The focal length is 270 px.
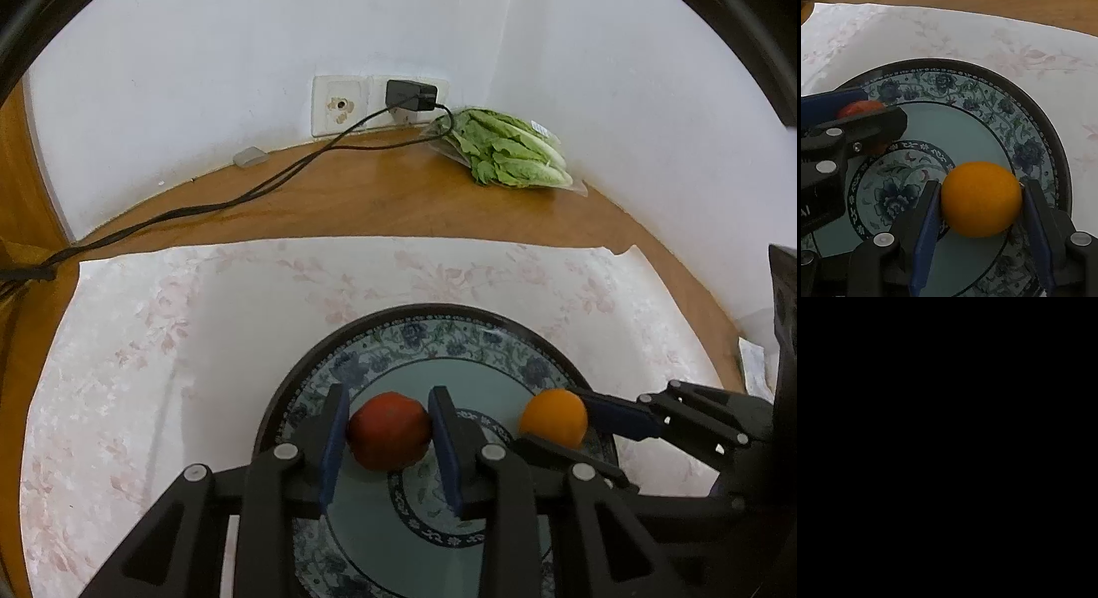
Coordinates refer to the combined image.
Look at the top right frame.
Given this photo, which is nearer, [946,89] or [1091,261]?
[1091,261]

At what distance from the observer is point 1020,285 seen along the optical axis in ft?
0.342

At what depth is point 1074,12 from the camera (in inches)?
8.51

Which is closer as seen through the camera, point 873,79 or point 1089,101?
point 1089,101

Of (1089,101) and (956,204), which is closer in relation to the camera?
(956,204)

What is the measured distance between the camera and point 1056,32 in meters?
0.195

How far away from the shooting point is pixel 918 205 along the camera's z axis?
9.8cm

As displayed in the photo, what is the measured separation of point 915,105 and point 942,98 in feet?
0.061

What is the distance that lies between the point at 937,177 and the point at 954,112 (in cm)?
4.4

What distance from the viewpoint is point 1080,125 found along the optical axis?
150 mm

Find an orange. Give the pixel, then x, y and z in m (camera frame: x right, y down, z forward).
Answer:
(982,205), at (0.012, 0.022, 0.104)

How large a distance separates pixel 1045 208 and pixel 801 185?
0.081 m

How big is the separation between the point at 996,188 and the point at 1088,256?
47 millimetres

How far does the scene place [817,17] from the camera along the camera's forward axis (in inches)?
11.72

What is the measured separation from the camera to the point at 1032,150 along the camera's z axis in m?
0.138

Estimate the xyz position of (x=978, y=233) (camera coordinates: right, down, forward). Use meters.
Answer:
(0.011, 0.035, 0.110)

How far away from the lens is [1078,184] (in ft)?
0.438

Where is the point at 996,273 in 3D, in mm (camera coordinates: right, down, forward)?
(20, 58, 115)
